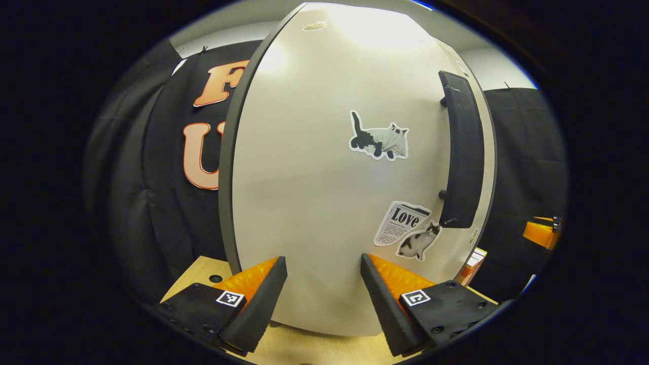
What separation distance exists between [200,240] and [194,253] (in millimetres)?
133

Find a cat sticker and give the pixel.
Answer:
[380,142]

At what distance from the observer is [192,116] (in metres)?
0.48

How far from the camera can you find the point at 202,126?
1.612 feet

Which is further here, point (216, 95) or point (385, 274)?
point (216, 95)

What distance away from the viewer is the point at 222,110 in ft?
1.64

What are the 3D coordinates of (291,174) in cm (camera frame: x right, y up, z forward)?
(-2.8, 1.1, 14.4)

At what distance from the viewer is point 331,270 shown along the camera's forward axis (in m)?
0.16

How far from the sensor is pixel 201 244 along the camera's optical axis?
1.910ft

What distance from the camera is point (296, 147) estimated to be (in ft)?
0.46

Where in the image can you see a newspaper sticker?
(402, 223)

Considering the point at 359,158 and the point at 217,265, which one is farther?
the point at 217,265

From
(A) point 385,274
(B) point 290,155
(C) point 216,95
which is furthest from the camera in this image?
(C) point 216,95

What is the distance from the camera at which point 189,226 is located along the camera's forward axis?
561mm

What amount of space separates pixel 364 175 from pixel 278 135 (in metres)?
0.09

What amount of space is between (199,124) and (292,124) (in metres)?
0.64

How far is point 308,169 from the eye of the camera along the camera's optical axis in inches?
5.66

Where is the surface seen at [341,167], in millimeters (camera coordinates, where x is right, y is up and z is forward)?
(17, 18, 144)

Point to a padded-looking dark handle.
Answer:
(464, 152)

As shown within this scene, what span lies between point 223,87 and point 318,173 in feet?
2.39
